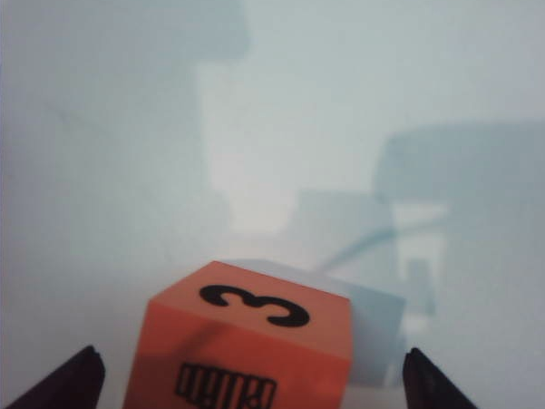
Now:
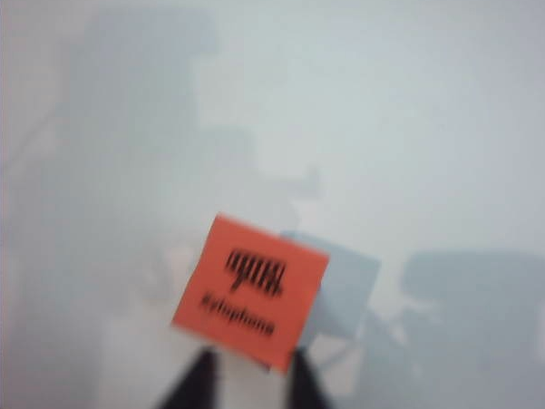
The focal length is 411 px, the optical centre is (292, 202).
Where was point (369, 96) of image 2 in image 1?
out of view
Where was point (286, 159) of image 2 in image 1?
out of view
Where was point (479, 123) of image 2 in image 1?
out of view
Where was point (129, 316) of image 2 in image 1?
out of view
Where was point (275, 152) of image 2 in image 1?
out of view
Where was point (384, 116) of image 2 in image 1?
out of view
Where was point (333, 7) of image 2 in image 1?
out of view
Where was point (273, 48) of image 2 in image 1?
out of view
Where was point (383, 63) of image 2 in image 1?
out of view
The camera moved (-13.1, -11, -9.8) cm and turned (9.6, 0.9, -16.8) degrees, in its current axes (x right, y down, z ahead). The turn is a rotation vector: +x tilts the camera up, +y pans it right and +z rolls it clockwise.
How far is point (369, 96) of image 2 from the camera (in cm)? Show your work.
In image 1: out of view, so can't triangulate
Depth: about 27.3 cm
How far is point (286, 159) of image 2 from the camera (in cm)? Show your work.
In image 1: out of view, so can't triangulate
Depth: about 27.3 cm
